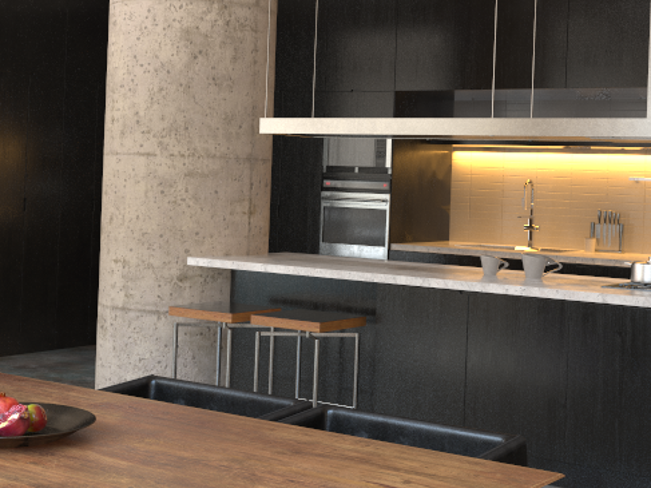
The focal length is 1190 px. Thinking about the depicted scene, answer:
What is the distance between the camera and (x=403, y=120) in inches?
254

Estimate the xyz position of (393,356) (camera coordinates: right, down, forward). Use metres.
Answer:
(0.36, 0.59, 6.27)

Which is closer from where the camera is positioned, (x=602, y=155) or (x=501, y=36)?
(x=501, y=36)

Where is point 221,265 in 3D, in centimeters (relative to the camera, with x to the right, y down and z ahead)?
(-61, 12, 691)

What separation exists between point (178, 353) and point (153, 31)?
6.42ft

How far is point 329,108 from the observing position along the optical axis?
977cm

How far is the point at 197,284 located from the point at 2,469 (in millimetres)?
4525

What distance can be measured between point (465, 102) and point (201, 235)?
3.77 metres

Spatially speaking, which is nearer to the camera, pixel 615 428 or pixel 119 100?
pixel 615 428

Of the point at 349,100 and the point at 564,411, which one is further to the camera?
the point at 349,100

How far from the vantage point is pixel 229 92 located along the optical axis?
721 cm

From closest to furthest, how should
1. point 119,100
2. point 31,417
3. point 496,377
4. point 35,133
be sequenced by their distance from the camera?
point 31,417 → point 496,377 → point 119,100 → point 35,133

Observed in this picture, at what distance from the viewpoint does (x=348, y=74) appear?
31.7 ft

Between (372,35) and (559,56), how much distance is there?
164 centimetres

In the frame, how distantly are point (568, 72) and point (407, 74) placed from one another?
53.7 inches

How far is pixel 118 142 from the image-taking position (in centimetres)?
731

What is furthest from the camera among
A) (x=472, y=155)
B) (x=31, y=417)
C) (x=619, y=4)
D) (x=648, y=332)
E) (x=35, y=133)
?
(x=472, y=155)

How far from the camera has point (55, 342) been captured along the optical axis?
31.3 ft

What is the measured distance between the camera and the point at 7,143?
900 centimetres

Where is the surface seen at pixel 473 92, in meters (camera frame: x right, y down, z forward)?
(1.17, -1.20, 9.32)

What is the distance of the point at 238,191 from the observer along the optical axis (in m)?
7.30

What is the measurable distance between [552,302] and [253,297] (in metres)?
2.11

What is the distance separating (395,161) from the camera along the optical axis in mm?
9483
